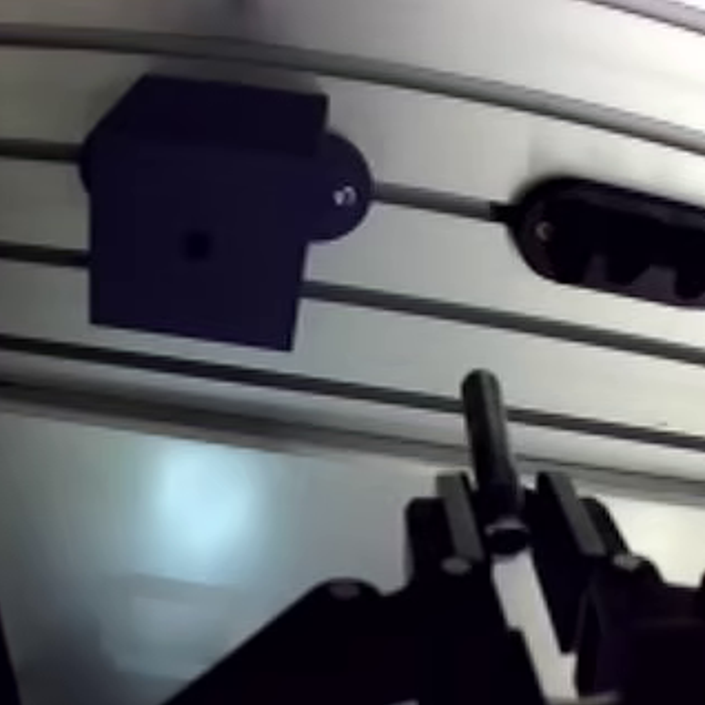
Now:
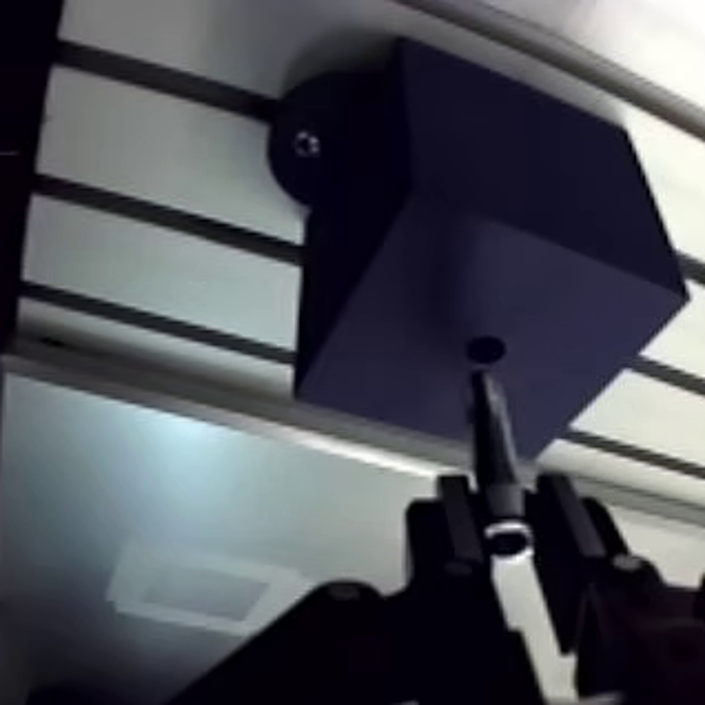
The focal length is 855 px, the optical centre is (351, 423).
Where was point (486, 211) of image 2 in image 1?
[152, 136]
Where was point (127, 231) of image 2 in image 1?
[22, 272]
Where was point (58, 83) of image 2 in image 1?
out of view
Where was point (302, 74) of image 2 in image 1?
[93, 121]
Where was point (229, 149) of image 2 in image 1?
[66, 191]
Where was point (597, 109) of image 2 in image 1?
[300, 88]
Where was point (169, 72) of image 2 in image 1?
[21, 145]
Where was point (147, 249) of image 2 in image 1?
[39, 285]
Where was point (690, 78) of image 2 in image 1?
[356, 40]
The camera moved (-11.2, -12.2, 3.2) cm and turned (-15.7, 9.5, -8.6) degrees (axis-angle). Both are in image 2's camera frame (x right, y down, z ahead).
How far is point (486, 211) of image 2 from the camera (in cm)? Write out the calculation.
In image 1: (152, 136)
Lens distortion: too large to triangulate
Estimated depth ≈ 17.6 cm
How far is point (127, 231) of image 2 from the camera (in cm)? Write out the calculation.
In image 1: (22, 272)
Lens distortion: too large to triangulate
Estimated depth ≈ 26.6 cm
